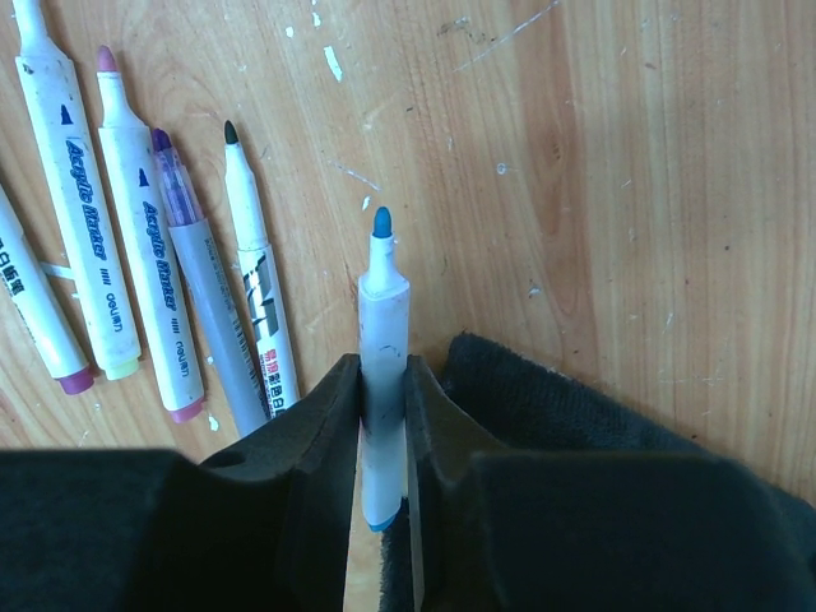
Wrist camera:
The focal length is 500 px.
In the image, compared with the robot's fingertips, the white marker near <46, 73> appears higher.
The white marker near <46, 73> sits 12.5 cm from the camera.
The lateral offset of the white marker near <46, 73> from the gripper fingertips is 8.5 cm left.
